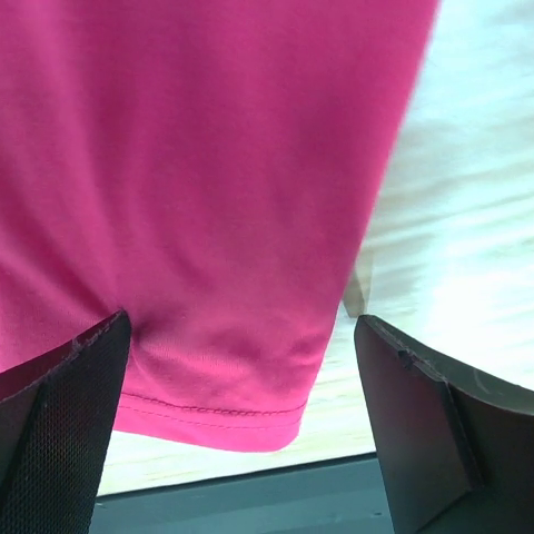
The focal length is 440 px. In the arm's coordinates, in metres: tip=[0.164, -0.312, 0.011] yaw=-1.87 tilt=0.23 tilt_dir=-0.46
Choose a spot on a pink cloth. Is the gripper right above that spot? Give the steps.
Pink cloth: pixel (167, 160)
Where the gripper would land: (246, 322)
Gap right in the picture: about -0.020 m
Gap up in the picture: about 0.059 m
Picture right, in the arm's axes = (cos(yaw), sin(yaw)) = (cos(-1.87), sin(-1.87)) = (-0.295, -0.956)
Picture up, in the arm's axes = (-sin(yaw), cos(yaw)) = (0.956, -0.295)
Move = gap right * picture right + gap up * picture up = -0.020 * (-0.295, -0.956) + 0.059 * (0.956, -0.295) = (0.062, 0.002) m
Goal = tip + move = (0.164, -0.312) + (0.062, 0.002) = (0.226, -0.310) m
Distance to move = sqrt(0.062^2 + 0.002^2) = 0.062 m
Lined up (within 0.02 m)? 0.062 >= 0.02, so no
